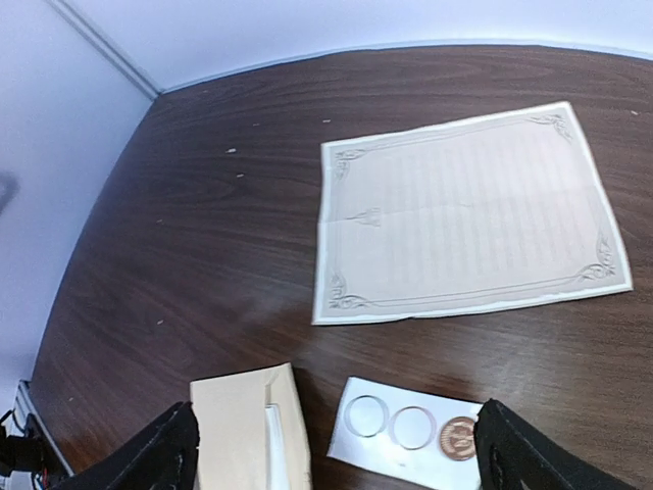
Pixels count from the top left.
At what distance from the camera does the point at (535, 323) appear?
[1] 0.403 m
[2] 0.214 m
[2] 0.214 m

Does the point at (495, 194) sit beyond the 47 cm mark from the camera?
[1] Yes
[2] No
[2] No

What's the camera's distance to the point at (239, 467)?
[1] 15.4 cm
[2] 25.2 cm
[2] 25.2 cm

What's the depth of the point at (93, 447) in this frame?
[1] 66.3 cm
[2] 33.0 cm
[2] 33.0 cm

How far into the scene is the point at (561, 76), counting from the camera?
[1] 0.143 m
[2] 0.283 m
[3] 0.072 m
[2] 0.283 m

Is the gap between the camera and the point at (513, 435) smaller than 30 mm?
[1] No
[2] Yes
[1] No

